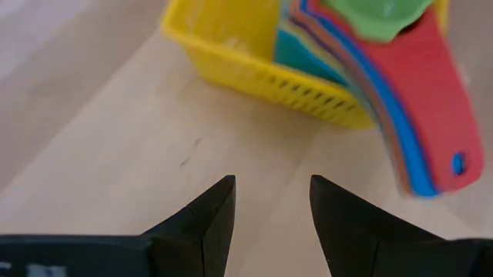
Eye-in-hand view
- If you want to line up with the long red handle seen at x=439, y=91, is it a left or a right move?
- Right
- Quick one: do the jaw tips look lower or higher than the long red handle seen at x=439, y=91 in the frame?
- Lower
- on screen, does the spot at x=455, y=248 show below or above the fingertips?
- Below
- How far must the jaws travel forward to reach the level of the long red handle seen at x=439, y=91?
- 3.0 centimetres
